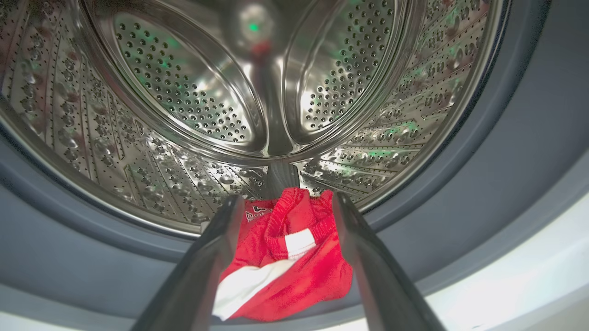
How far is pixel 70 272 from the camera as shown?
14.3 cm

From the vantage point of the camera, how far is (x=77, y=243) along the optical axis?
159mm

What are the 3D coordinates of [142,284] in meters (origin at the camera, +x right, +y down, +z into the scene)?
(-0.112, 0.080, 0.161)

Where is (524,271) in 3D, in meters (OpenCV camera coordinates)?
(0.148, 0.062, 0.138)

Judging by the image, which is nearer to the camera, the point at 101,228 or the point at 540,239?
the point at 540,239

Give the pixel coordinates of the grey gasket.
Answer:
[460, 198]

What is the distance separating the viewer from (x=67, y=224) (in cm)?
16.3

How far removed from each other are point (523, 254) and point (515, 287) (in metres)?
0.029

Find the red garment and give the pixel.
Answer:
[295, 271]

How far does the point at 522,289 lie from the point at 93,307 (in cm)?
28.5

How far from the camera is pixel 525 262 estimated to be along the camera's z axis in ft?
0.445

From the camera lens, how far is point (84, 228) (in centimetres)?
17.0

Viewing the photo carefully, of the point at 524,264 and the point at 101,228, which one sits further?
the point at 101,228

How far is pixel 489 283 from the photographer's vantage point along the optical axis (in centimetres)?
14.8

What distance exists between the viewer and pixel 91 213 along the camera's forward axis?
17.5cm

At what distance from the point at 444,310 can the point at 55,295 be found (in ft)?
0.874

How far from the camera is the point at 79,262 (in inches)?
5.96

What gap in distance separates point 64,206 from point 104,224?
0.031 metres
